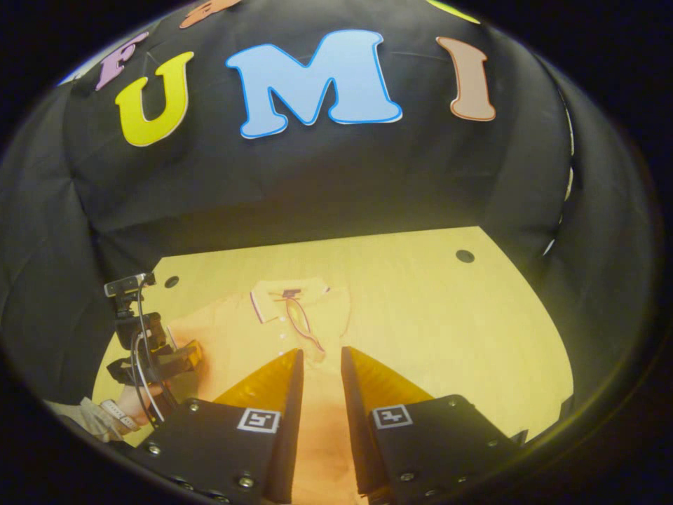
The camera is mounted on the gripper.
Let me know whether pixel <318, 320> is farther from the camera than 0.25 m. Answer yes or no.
Yes.

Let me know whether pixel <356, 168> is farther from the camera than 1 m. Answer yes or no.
No.

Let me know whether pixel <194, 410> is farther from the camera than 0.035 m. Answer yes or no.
Yes.

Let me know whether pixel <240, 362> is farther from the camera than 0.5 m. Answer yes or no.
No.

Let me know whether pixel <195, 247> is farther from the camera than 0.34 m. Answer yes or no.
Yes.

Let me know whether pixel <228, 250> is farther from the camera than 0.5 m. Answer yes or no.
Yes.

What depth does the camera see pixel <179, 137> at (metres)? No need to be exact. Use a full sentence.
From where the picture was taken, pixel <179, 137> is about 0.38 m away.

